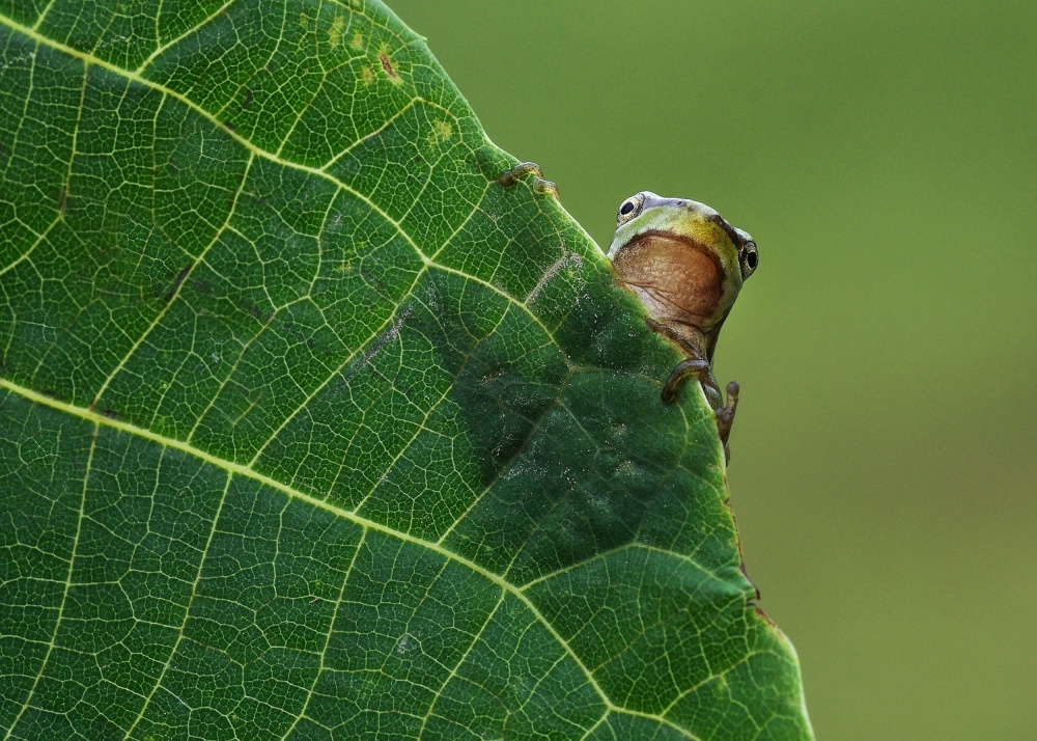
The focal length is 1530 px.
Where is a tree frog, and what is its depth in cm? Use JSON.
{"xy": [685, 284], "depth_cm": 13.0}
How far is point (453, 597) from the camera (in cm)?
8.7
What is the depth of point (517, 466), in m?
0.09
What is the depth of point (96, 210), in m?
0.09
